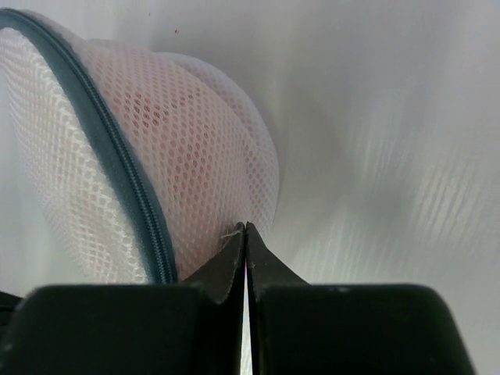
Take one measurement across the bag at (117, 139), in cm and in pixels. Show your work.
Physical size ~ 12.1 cm
Edge pixels: (22, 160), (255, 110)
Size in pixels = sqrt((255 - 22)**2 + (160 - 110)**2) = 238 px
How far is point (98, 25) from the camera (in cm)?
25.4
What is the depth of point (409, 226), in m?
0.172
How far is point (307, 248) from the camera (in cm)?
20.2
